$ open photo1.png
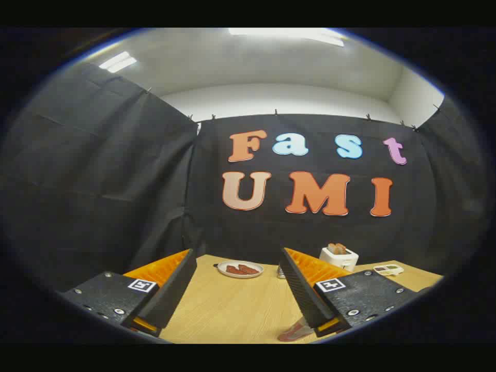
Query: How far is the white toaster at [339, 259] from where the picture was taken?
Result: 0.559 m.
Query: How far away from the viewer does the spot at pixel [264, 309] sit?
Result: 0.396 m.
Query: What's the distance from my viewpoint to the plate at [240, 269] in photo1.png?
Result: 0.721 m.
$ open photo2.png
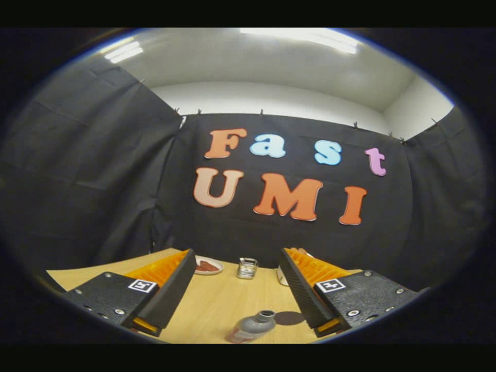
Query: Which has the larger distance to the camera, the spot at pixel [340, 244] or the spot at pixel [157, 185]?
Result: The spot at pixel [157, 185].
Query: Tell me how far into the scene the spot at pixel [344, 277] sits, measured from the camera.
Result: 0.070 m.
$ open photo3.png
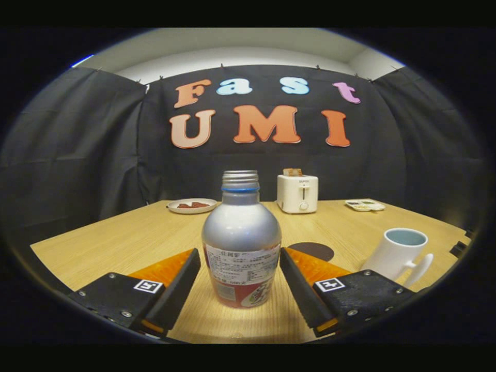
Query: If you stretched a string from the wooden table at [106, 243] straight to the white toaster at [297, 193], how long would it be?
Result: 0.593 m.
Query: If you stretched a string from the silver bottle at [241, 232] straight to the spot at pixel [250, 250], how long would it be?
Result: 0.017 m.
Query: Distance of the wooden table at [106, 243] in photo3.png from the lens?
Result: 0.286 m.
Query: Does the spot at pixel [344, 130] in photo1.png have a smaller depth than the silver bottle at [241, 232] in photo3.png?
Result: No.
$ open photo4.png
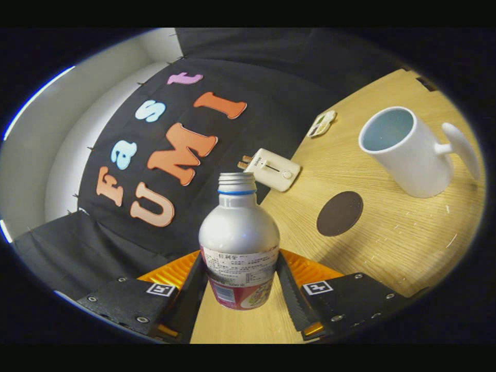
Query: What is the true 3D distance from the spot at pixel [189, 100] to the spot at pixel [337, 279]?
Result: 0.884 m.
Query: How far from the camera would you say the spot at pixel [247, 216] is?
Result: 0.108 m.
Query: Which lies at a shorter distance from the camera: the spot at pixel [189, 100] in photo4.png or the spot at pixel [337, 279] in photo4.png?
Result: The spot at pixel [337, 279] in photo4.png.
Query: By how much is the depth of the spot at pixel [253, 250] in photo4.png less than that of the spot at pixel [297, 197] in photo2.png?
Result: 0.781 m.
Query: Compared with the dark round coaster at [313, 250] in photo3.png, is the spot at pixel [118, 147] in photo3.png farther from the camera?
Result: Yes.
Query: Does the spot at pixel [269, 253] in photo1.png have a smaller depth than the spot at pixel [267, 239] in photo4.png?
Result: No.
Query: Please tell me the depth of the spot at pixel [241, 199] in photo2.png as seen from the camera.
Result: 0.935 m.
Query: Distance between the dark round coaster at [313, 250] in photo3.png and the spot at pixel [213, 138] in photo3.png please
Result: 0.804 m.
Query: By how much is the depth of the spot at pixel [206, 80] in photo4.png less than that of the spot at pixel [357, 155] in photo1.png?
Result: 0.169 m.
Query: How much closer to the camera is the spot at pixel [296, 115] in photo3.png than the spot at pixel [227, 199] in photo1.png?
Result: 0.235 m.
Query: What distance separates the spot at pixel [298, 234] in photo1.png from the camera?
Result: 0.866 m.
